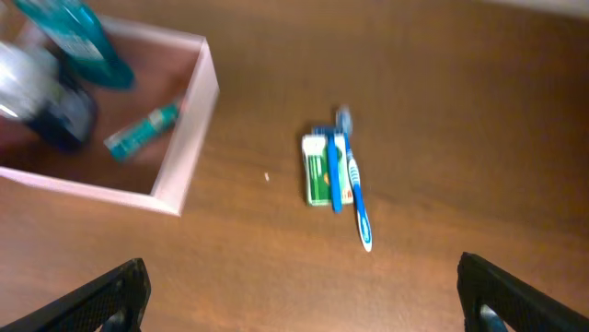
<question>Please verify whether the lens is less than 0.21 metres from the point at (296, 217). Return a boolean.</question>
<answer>false</answer>
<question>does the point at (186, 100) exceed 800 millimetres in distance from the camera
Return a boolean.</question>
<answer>false</answer>
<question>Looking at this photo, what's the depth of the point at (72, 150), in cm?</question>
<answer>around 37.7 centimetres</answer>
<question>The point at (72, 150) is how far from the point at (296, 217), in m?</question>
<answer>around 0.298 metres</answer>
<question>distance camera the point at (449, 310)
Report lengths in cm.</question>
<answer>around 35.7 centimetres</answer>
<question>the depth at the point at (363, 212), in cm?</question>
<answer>around 37.6 centimetres</answer>
